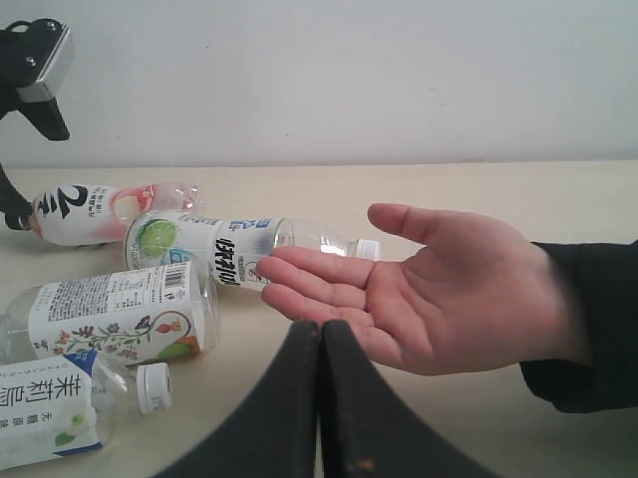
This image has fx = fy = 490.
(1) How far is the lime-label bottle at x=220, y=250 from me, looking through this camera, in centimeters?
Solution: 42 cm
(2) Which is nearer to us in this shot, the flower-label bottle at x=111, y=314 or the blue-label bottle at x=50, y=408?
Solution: the blue-label bottle
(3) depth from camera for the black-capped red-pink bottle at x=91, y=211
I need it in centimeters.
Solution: 48 cm
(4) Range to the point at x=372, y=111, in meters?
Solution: 0.66 m
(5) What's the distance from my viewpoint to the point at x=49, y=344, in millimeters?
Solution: 330 mm
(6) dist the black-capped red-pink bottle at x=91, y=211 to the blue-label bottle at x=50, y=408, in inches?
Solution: 9 in
